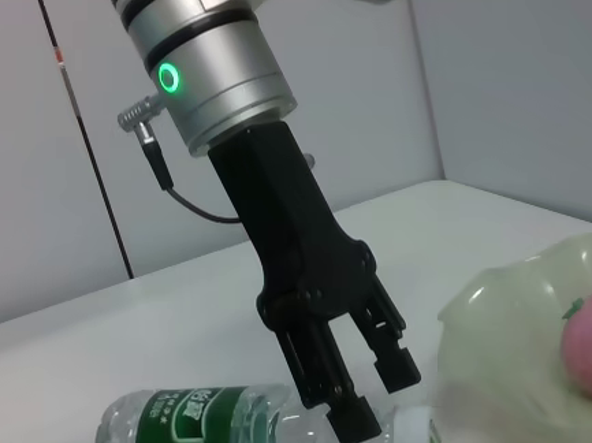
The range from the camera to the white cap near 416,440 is 40.1 centimetres.
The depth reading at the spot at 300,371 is 35.5 centimetres.
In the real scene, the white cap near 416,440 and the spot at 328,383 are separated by 7.8 centimetres, point to point.
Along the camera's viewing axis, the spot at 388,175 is 91.4 centimetres out.
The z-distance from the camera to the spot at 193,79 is 35.3 centimetres.
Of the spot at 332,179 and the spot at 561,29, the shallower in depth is the spot at 561,29.
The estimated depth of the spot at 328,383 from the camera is 35.0 centimetres.
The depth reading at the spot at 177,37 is 35.1 centimetres.
